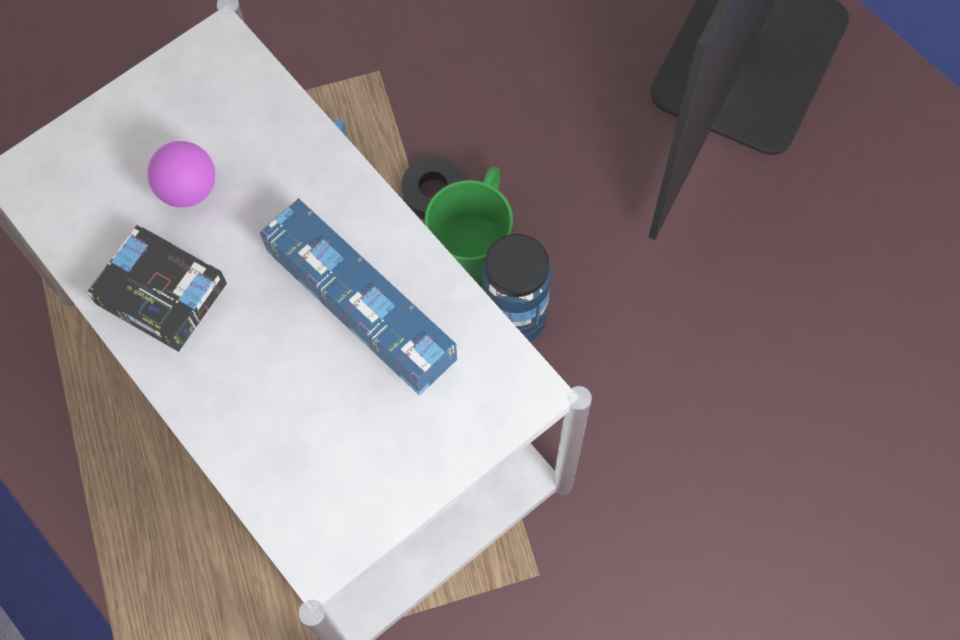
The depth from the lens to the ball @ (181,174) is 1.1 m.
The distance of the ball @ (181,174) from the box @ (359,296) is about 0.2 m.
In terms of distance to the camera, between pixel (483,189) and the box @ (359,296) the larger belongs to pixel (483,189).
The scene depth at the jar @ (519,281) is 1.3 m.
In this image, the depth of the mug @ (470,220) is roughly 1.5 m.
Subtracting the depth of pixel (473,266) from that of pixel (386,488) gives -0.3 m.
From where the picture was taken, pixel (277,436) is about 1.1 m away.
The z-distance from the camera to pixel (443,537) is 1.3 m.
